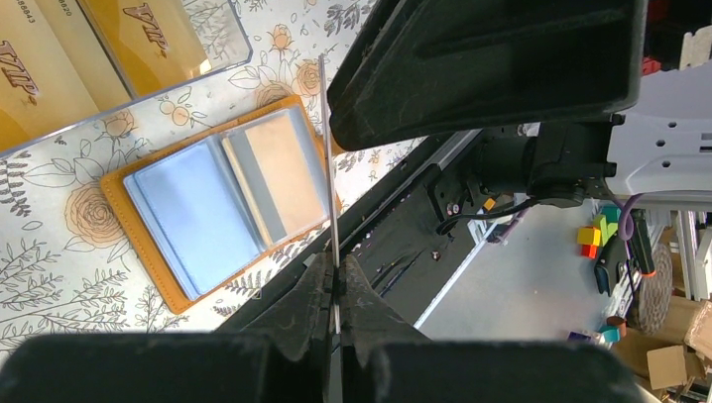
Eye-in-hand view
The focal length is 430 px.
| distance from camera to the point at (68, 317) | 244 millimeters. |
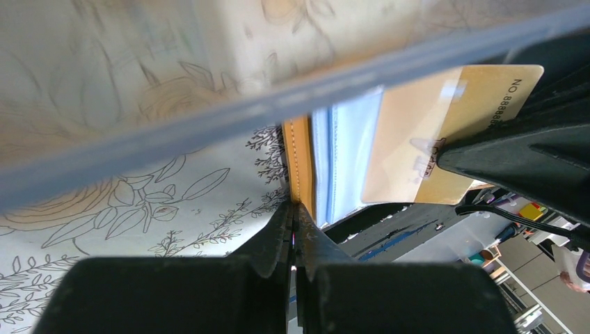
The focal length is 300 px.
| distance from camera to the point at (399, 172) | 151 millimeters. |
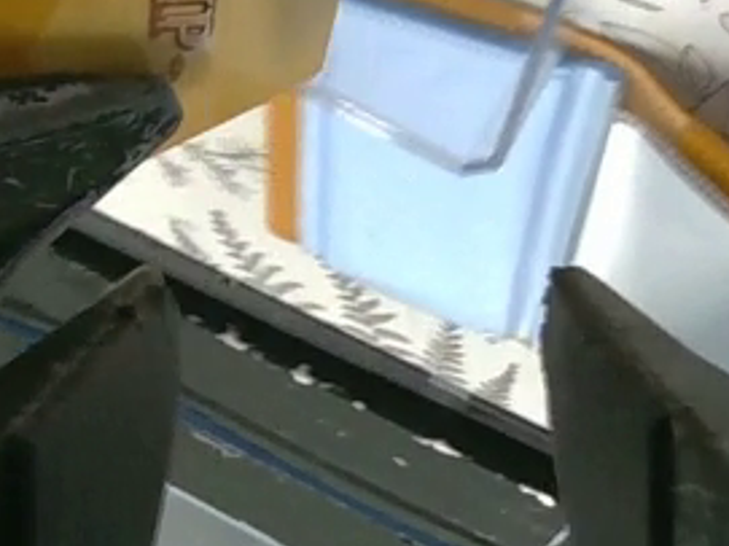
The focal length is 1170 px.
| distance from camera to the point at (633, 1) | 225 millimeters. |
